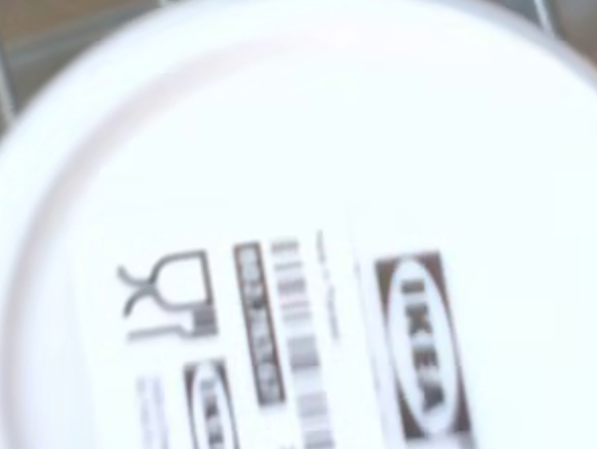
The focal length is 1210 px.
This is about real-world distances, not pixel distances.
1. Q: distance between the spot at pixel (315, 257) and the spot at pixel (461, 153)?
19 millimetres
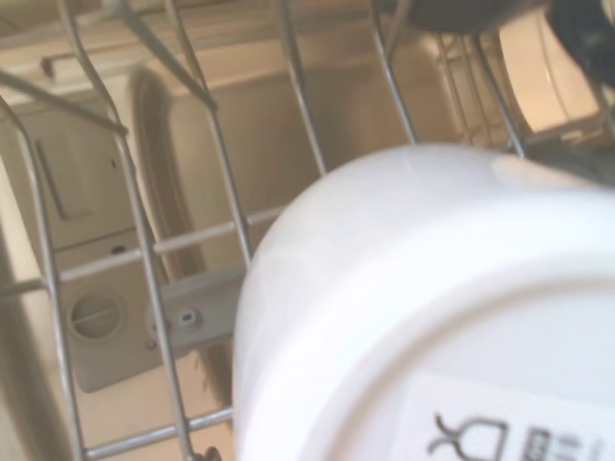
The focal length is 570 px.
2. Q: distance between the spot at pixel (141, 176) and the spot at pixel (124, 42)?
97 millimetres
